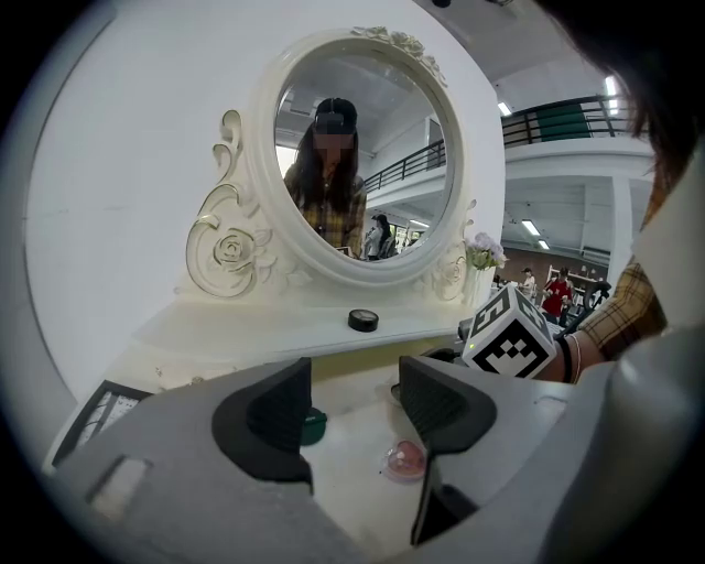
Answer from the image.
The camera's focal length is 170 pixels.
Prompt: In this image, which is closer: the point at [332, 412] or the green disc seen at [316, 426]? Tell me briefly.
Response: The green disc seen at [316, 426] sits closer.

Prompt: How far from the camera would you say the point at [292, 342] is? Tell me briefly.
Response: Roughly 194 mm.

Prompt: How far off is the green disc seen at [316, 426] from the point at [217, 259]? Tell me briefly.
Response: Roughly 269 mm in a straight line.

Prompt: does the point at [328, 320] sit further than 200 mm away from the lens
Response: Yes.

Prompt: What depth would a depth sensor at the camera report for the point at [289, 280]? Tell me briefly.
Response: The point at [289, 280] sits about 281 mm away.

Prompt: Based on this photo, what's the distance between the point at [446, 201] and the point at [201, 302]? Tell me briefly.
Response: I get 596 mm.

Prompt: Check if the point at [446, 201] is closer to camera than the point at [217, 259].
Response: No.

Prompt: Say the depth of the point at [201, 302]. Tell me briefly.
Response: Somewhere near 217 mm.

